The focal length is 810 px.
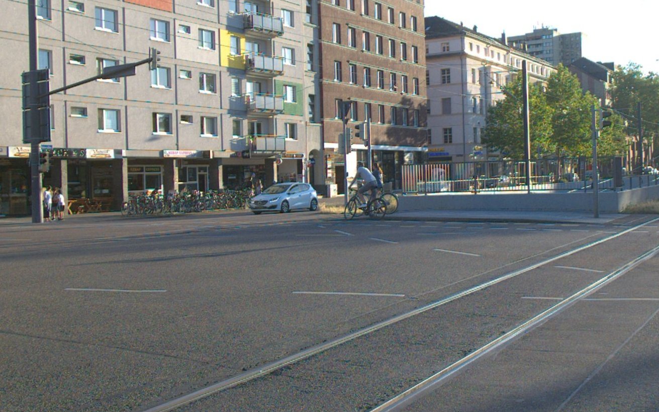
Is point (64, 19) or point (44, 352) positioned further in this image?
point (64, 19)

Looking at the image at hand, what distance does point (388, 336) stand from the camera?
7.75 m

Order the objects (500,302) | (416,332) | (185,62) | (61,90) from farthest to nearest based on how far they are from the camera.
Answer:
(185,62)
(61,90)
(500,302)
(416,332)

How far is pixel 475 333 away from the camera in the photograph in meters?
7.71

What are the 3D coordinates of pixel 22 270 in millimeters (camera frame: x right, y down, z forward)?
(-5141, 1023, 13867)

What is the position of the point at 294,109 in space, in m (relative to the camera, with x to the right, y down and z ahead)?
(-2.74, -7.23, 63.64)

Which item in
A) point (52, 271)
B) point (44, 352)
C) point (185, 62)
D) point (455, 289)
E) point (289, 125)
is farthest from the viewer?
point (289, 125)

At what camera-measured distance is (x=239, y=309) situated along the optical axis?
9465 mm

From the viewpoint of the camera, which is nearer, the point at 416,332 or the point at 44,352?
the point at 44,352

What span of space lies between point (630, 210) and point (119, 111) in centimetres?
3157

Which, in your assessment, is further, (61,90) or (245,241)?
(61,90)

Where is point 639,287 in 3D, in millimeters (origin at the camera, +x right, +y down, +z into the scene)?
(3923, 985, 10176)

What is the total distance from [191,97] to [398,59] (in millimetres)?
31021

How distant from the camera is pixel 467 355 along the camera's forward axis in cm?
684

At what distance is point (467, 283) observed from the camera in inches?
444

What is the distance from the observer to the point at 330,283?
1129cm

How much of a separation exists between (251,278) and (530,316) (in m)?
4.81

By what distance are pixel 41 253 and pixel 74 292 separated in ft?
22.1

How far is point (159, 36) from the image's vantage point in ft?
168

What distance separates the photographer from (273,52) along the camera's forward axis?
6135 centimetres

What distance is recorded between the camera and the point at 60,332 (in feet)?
27.4

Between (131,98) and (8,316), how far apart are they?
4105 cm

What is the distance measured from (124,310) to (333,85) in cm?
6012
